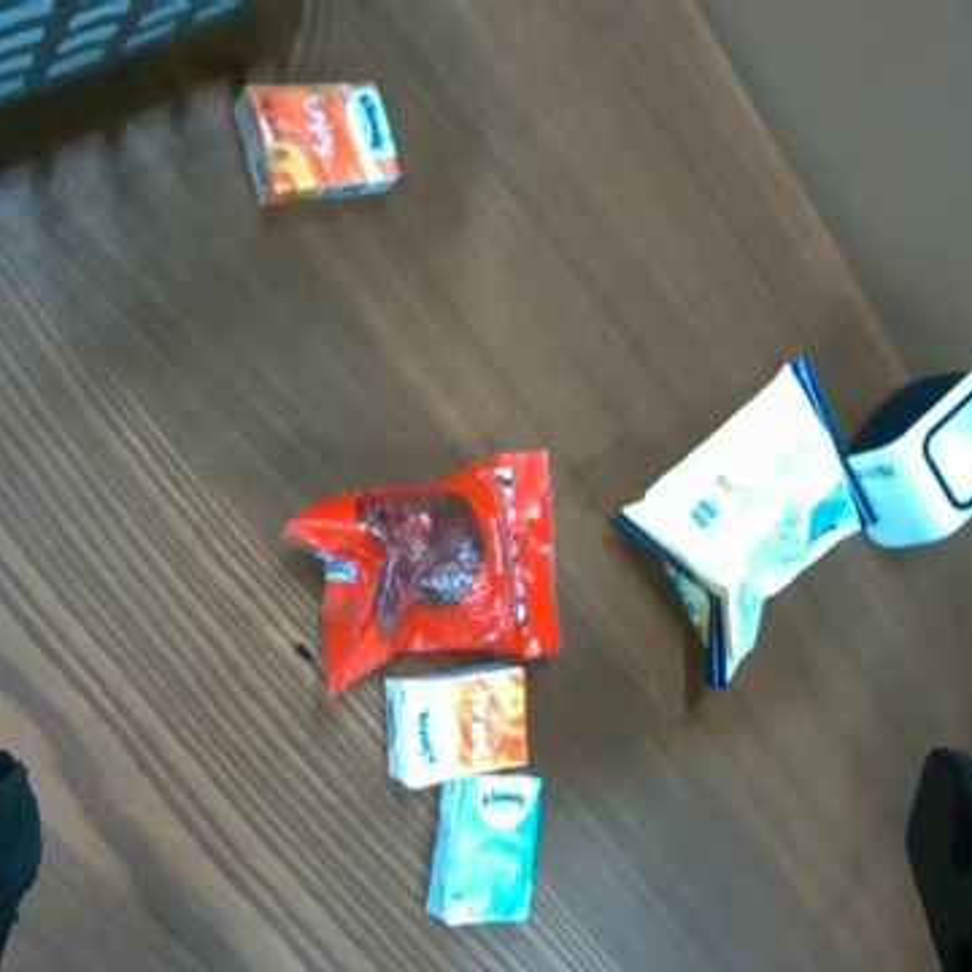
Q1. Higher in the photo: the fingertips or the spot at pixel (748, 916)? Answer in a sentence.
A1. The fingertips are higher in the photo.

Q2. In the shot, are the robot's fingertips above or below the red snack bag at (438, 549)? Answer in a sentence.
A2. In the shot, the robot's fingertips are below the red snack bag at (438, 549).

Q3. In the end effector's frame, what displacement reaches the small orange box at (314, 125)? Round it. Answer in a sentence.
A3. To touch the small orange box at (314, 125), the robot must shift its gripper 8cm to the left, 4cm up and 40cm forward.

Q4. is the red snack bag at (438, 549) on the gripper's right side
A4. no

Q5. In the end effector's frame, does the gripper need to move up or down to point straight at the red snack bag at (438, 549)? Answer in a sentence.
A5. To aim directly at the red snack bag at (438, 549), the end effector must shift, in its own frame, down.

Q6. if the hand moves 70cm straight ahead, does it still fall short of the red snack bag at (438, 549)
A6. no

